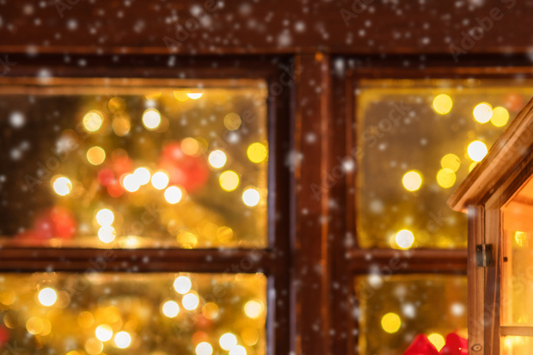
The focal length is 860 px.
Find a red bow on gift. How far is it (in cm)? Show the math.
Location: (433, 353)
Edge pixels: (406, 350), (467, 348)
Apparent span = sqrt((467 - 406)^2 + (350 - 348)^2) = 61 px
Actual span ≈ 5.6 cm
Distance from the camera = focal length * actual span / apparent span = 860 * 5.6 / 61 = 79.0 cm
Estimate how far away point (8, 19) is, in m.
0.899
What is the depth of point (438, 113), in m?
0.933
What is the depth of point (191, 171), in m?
0.944
